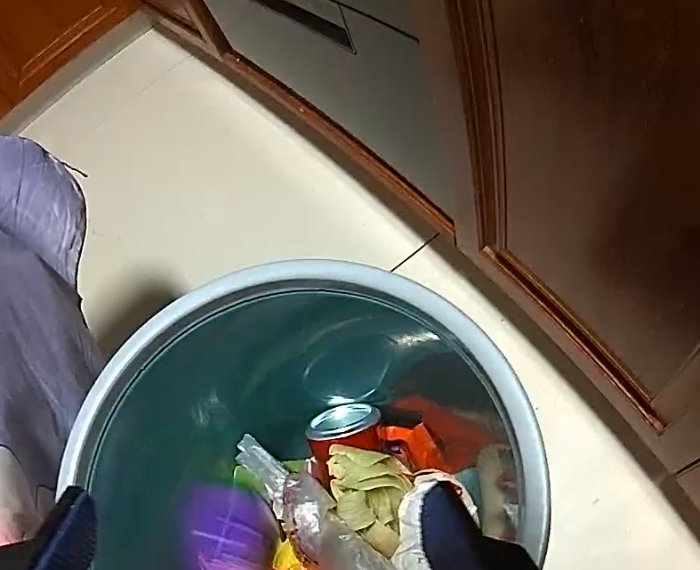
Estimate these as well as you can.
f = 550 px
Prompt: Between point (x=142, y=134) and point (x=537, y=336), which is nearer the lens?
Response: point (x=537, y=336)

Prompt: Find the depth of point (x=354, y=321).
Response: approximately 0.289 metres

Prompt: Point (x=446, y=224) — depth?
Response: approximately 0.654 metres

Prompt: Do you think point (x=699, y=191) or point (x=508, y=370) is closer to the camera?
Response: point (x=508, y=370)

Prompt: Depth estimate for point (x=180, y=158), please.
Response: approximately 1.002 metres

